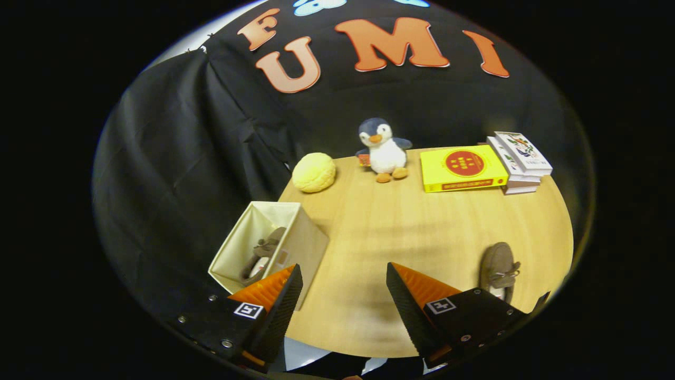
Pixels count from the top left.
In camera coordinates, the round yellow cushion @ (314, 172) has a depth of 57.0 cm.
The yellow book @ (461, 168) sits 41.8 cm from the camera.
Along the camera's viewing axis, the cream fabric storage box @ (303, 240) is 34.8 cm out.
